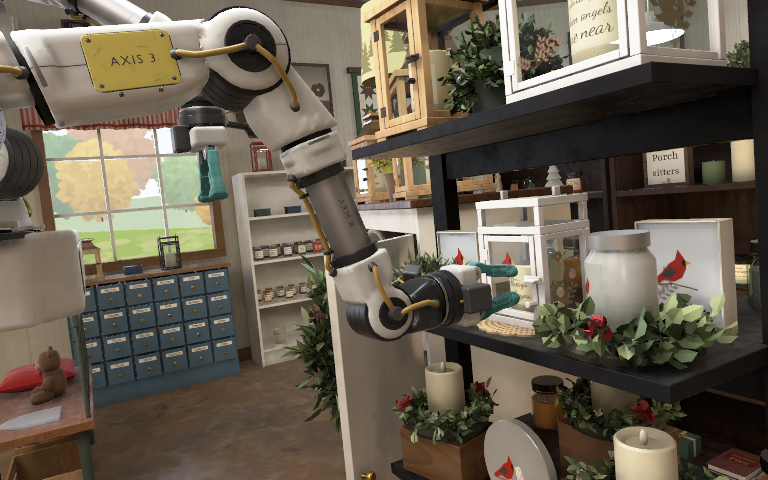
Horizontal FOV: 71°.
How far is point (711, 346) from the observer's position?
64.1cm

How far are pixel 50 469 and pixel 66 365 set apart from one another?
0.522m

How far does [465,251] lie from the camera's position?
1.028 m

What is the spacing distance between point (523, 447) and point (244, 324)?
4107mm

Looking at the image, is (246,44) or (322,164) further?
(322,164)

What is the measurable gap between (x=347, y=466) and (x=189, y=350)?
3366 millimetres

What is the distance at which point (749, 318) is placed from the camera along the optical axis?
744 mm

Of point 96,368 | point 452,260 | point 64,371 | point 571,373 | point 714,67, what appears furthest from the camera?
point 96,368

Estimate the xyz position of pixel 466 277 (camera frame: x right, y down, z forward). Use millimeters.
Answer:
(101, 46, 663)

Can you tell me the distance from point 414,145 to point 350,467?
613mm

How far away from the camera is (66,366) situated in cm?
286.9

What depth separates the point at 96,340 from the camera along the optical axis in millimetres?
3769

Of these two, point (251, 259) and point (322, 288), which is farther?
point (251, 259)

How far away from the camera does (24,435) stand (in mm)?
2159

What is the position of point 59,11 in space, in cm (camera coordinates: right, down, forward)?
(-237.7, -167.4, 396.8)

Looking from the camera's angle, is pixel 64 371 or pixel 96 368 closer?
pixel 64 371

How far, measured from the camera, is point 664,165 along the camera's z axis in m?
2.119

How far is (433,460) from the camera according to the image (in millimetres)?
1003

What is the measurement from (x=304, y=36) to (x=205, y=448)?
3554 millimetres

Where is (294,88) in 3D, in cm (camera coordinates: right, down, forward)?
(-9.3, -15.8, 56.3)

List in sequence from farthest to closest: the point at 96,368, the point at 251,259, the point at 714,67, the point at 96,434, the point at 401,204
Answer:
the point at 251,259 > the point at 96,368 > the point at 96,434 > the point at 401,204 > the point at 714,67

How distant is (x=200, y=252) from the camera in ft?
14.625
